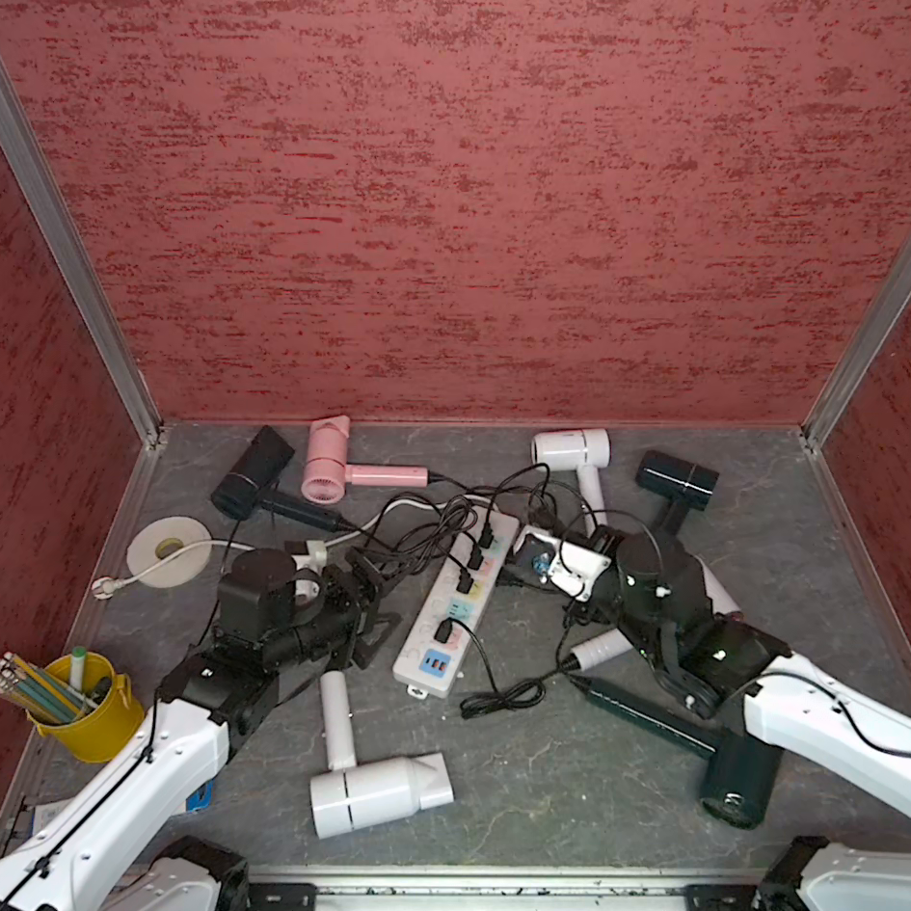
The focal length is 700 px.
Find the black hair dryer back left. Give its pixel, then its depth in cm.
(237, 495), 107.1 cm
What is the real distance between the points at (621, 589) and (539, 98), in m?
0.600
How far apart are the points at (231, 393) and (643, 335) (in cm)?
69.9
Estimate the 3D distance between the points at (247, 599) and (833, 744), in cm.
46.9
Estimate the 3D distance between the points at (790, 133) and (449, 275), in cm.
47.0
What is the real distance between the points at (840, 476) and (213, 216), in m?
1.101
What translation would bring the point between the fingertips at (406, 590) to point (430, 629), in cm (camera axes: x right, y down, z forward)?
2.2, 7.6, 15.8
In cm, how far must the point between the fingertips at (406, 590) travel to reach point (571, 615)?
19.0
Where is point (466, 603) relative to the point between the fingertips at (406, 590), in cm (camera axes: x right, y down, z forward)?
7.1, 4.5, 18.8
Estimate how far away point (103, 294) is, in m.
1.054
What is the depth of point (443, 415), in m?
1.254
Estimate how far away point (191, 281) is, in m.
1.041
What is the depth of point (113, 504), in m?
1.159
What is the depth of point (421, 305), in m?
1.066
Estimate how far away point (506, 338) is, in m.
1.115
